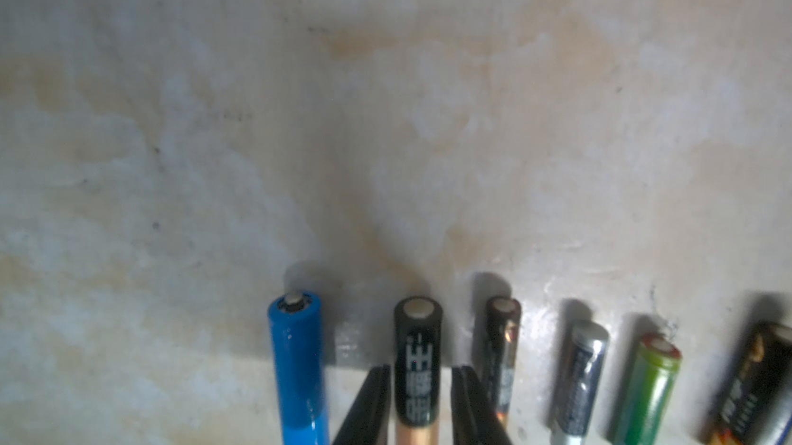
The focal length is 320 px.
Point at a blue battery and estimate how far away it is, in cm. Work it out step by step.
Position in the image: (296, 323)
Edges: (276, 382), (323, 379)
Size in pixels = sqrt((323 - 276)**2 + (382 - 379)**2) = 47 px
Actual size ~ 1.3 cm
Distance from the camera = focal length * actual size / size in pixels = 320 * 1.3 / 47 = 8.9 cm
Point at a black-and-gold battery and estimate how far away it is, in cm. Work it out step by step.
Position in the image: (419, 311)
Edges: (394, 383), (439, 383)
Size in pixels = 439 - 394 = 45 px
Actual size ~ 1.3 cm
Distance from the camera = focal length * actual size / size in pixels = 320 * 1.3 / 45 = 9.2 cm
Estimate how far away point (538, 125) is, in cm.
8.4
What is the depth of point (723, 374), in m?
0.10
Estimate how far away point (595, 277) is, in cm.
9.4
